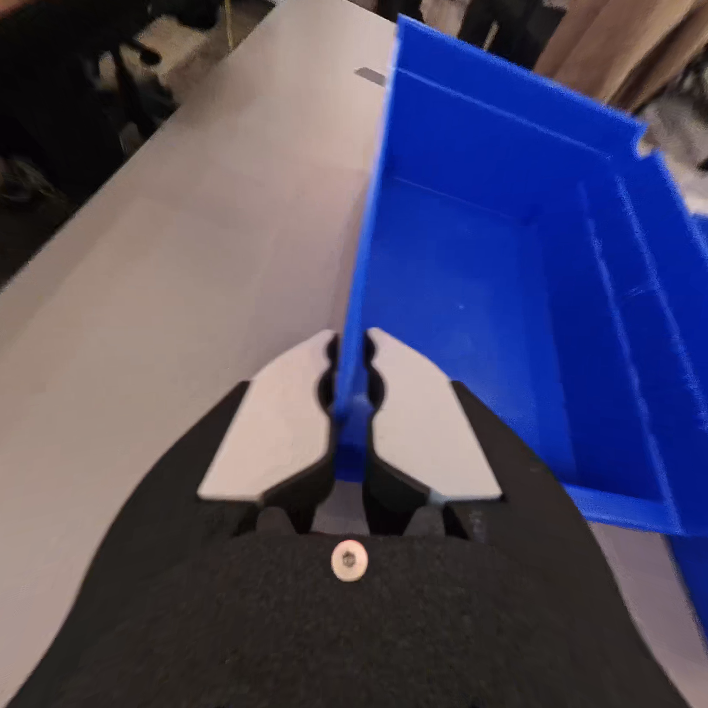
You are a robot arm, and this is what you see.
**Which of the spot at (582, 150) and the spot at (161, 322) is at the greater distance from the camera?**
the spot at (582, 150)

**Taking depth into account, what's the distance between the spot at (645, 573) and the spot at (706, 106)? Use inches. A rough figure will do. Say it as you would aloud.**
two hundred fifteen inches

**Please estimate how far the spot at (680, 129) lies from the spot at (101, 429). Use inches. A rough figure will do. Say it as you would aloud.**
one hundred eighty inches

